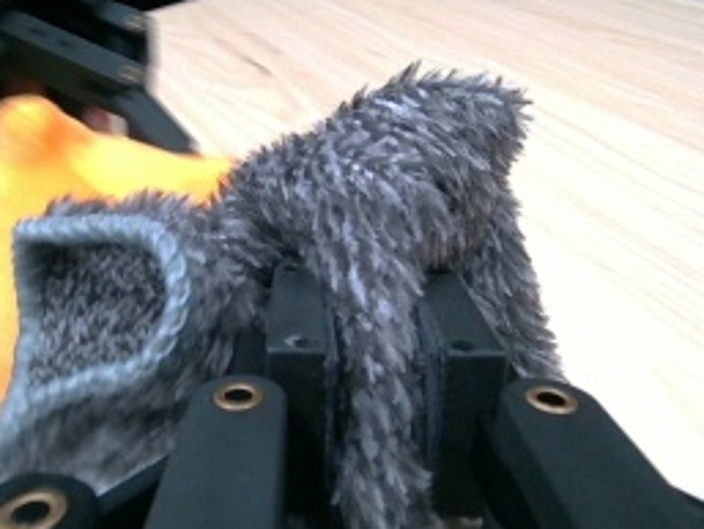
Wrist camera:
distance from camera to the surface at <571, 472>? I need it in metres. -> about 0.059 metres
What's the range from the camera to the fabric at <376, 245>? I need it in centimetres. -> about 8.6 centimetres
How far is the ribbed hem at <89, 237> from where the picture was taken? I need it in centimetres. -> about 9.0 centimetres
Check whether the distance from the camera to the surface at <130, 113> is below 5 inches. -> no
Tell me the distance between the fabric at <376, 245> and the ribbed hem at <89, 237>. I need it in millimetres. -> about 45 millimetres
